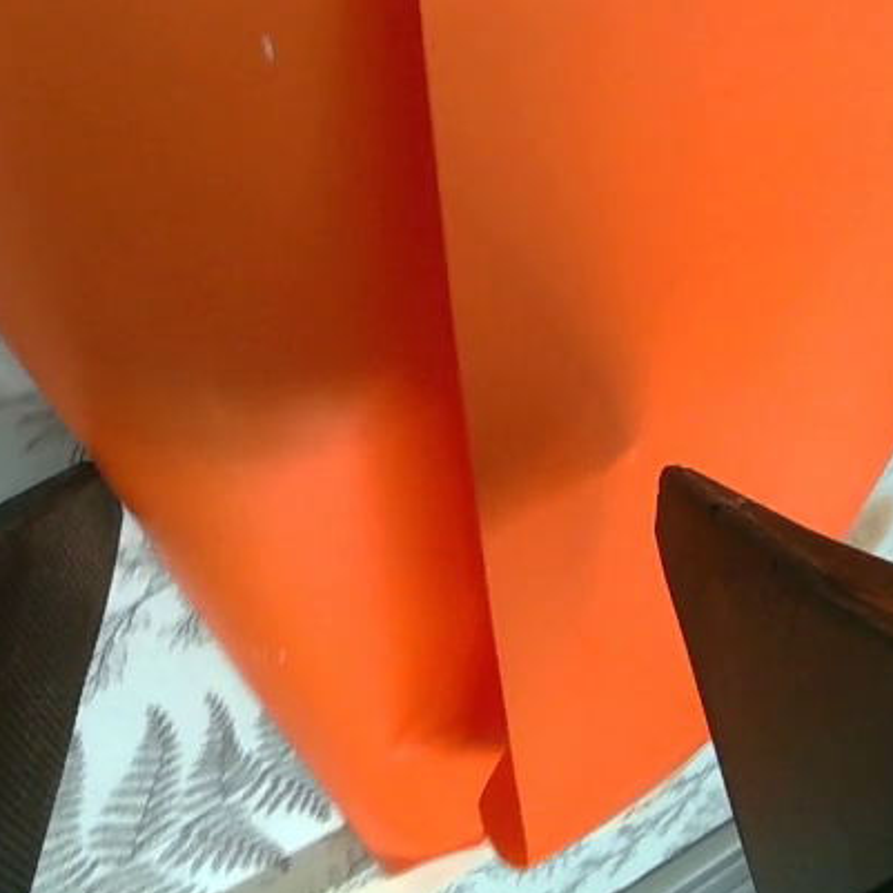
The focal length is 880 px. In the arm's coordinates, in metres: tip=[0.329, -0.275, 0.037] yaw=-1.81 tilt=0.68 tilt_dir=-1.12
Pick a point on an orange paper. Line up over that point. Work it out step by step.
Orange paper: pixel (413, 190)
Spot straight below the gripper: (384, 481)
Offset right in the picture ≈ 0.004 m
Offset up in the picture ≈ 0.050 m
Picture right, in the arm's axes = (cos(yaw), sin(yaw)) = (cos(-1.81), sin(-1.81)) = (-0.237, -0.972)
Picture up, in the arm's axes = (-sin(yaw), cos(yaw)) = (0.972, -0.237)
Move = offset right × picture right + offset up × picture up = 0.004 × (-0.237, -0.972) + 0.050 × (0.972, -0.237) = (0.048, -0.016) m
New position = tip + move = (0.329, -0.275) + (0.048, -0.016) = (0.377, -0.291) m
Distance to move = √(0.048² + (-0.016)²) = 0.051 m
Already lined up (within 0.02 m)? 0.051 ≥ 0.02, so no
